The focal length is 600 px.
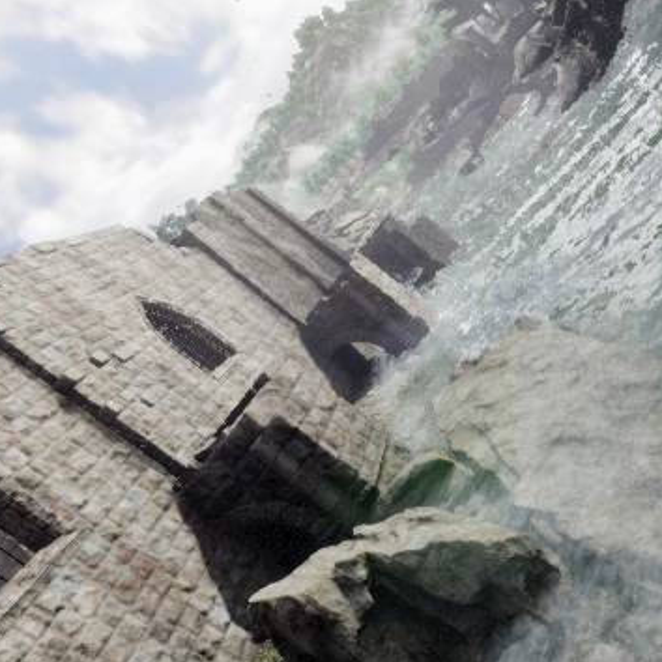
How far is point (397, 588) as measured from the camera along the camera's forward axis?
25.1 ft

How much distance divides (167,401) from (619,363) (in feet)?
34.4

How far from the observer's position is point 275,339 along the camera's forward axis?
2115cm

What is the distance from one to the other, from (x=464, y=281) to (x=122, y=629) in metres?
16.5

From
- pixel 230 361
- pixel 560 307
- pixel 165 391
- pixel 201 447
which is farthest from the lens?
pixel 230 361

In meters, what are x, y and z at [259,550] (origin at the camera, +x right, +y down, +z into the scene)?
(-1.37, 4.47, 13.59)

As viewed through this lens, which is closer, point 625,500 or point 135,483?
point 625,500

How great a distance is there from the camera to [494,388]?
38.3ft

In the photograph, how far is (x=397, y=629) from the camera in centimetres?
770

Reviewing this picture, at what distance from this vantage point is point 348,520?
1245 cm

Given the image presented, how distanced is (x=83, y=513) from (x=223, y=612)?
309 centimetres

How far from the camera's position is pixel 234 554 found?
43.1 feet

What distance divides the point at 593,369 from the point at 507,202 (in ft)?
63.3

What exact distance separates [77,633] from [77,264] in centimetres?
1012

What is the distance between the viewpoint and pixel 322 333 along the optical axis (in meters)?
22.3

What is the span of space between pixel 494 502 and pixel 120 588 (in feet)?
21.1

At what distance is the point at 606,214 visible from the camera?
16160mm

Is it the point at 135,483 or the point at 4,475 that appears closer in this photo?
the point at 4,475

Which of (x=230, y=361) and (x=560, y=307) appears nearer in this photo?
(x=560, y=307)

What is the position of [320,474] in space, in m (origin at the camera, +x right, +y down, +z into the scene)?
(-0.10, 2.74, 12.51)

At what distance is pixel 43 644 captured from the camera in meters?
9.96

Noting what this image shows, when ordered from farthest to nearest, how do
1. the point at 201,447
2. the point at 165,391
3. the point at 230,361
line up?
the point at 230,361, the point at 165,391, the point at 201,447

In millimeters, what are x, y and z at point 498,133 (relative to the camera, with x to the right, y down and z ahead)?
(10651, -12545, 35533)
